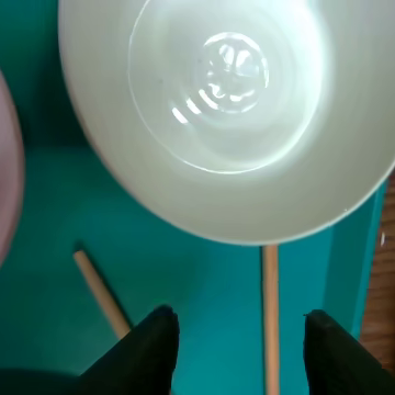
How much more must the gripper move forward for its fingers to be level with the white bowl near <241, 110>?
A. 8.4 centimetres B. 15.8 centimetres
A.
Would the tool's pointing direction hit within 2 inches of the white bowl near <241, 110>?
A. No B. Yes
B.
